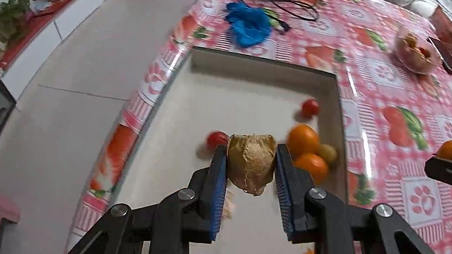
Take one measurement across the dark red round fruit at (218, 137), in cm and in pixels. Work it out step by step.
True size ≈ 2.4 cm
Endpoints: (205, 144), (226, 134)
Apparent size = √((226 - 205)² + (144 - 134)²) = 23 px
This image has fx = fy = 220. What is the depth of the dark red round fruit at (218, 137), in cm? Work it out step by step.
Distance from the camera = focal length × true size / apparent size = 220 × 2.4 / 23 = 23.0 cm
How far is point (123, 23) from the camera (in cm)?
137.7
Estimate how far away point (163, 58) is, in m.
0.30
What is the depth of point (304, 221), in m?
0.07
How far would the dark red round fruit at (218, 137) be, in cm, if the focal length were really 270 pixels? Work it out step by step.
Distance from the camera = focal length × true size / apparent size = 270 × 2.4 / 23 = 28.2 cm
